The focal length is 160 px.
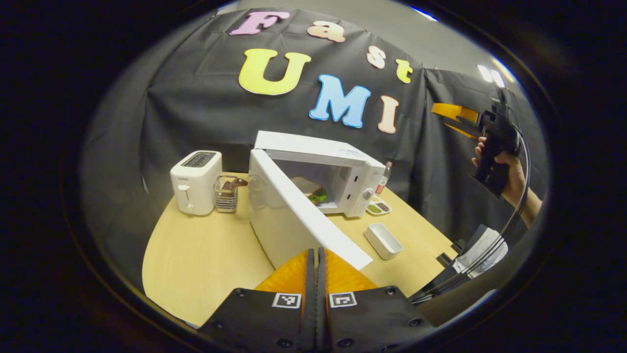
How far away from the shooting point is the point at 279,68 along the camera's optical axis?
59.4 centimetres

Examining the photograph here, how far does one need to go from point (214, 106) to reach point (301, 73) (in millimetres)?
482

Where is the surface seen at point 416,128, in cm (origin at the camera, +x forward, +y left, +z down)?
(102.7, -85.5, -48.7)

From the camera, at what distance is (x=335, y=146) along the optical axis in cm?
61.5

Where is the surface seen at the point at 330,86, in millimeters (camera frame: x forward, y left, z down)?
(736, -97, -604)

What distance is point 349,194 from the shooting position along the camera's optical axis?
23.83 inches

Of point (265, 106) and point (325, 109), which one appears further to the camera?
point (325, 109)

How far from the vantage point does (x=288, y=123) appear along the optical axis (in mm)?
760

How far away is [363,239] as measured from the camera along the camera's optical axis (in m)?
0.521

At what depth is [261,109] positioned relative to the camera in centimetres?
66.4

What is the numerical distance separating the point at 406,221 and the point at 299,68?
3.497 feet

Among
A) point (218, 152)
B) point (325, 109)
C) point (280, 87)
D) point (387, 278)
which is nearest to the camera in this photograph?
point (387, 278)

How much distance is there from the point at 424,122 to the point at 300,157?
121.5 centimetres

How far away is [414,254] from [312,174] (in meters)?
0.592

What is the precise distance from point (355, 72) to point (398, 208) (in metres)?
0.978

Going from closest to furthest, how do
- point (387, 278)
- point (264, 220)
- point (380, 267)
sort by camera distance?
point (264, 220), point (387, 278), point (380, 267)

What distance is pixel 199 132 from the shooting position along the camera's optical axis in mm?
576

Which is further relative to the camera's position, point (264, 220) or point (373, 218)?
point (373, 218)

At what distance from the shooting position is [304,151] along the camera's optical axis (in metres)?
0.457

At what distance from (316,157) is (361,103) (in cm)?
67.4

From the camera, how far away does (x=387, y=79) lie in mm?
819

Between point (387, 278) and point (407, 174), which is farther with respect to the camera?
point (407, 174)

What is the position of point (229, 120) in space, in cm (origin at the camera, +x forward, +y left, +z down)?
(62.0, 39.6, -31.9)
